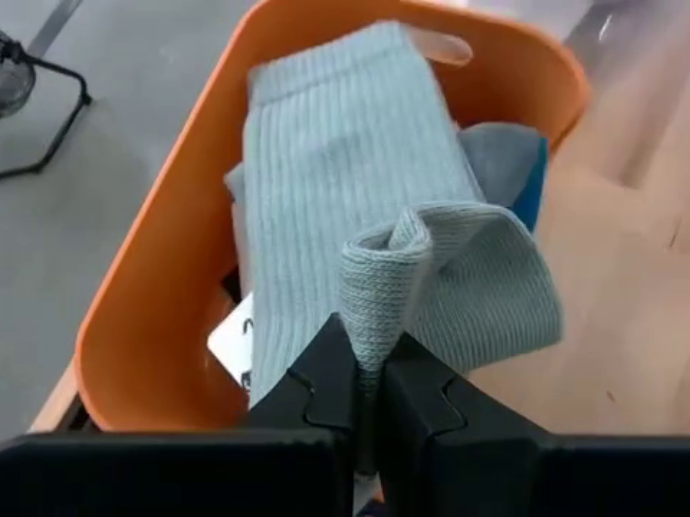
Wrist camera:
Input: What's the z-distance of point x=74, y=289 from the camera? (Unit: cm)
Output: 118.0 centimeters
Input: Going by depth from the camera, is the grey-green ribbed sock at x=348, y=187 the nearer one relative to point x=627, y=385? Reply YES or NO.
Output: YES
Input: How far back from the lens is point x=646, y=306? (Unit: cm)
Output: 22.4 centimeters
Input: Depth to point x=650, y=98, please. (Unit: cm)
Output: 25.1 centimeters
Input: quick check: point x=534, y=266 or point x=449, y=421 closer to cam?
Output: Point x=449, y=421
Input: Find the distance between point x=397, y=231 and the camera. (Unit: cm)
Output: 9.5 centimeters
